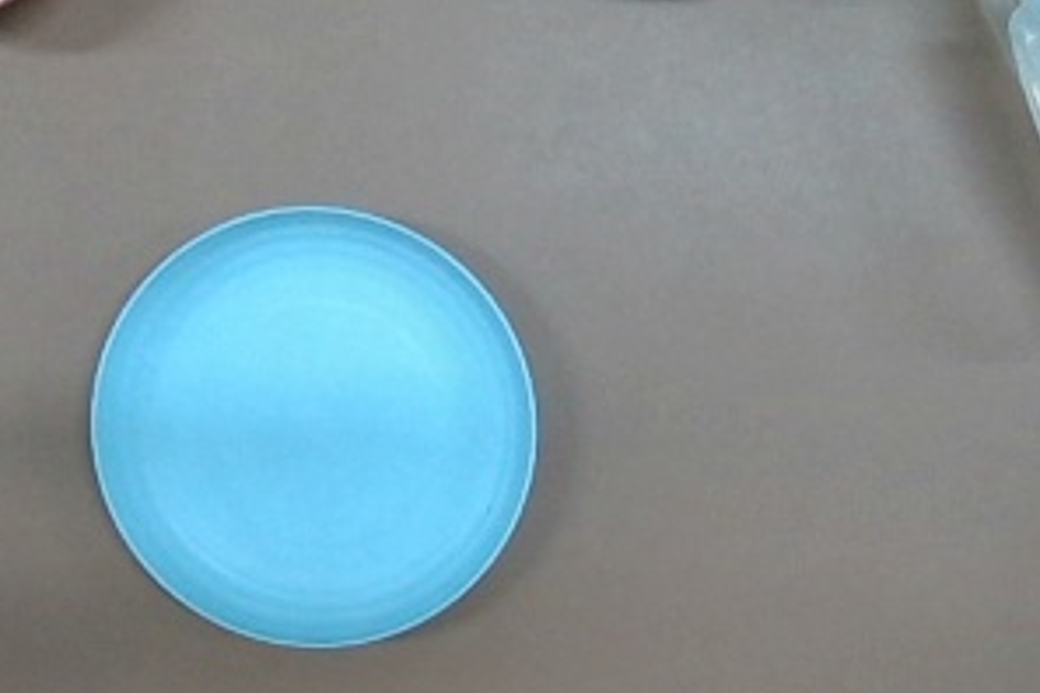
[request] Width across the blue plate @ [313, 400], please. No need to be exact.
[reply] 20 cm.
